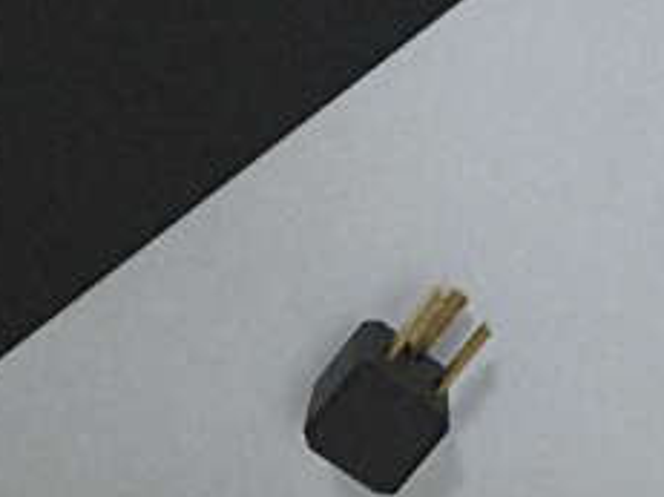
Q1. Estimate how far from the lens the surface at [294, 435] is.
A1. 9.8 in from the camera.

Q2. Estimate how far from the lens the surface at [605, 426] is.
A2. 9.6 in from the camera.

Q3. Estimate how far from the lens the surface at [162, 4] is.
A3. 8.9 in from the camera.

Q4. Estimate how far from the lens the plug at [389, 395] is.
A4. 8.2 in from the camera.

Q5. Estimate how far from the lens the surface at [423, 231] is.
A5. 9.2 in from the camera.

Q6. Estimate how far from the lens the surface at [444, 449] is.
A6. 9.7 in from the camera.

